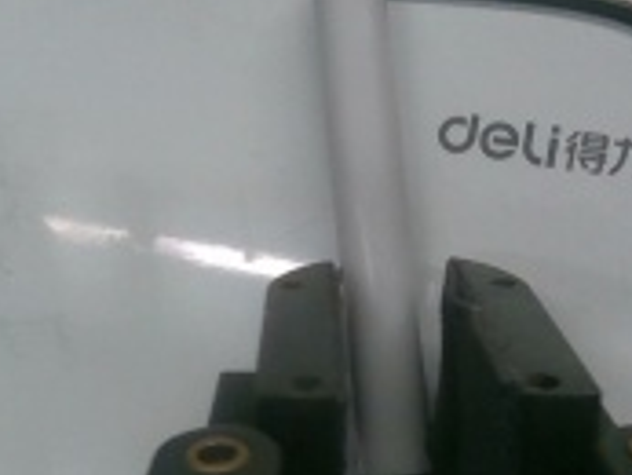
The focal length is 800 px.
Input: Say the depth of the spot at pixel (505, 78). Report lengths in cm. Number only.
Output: 11.6
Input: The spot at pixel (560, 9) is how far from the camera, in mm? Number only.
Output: 116
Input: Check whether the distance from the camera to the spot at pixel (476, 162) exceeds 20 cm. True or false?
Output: False
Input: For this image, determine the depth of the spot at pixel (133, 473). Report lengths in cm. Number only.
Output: 11.8
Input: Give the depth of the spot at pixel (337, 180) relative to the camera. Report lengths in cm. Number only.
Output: 9.7
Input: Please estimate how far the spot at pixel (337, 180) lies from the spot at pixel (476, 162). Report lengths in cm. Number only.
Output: 2.8
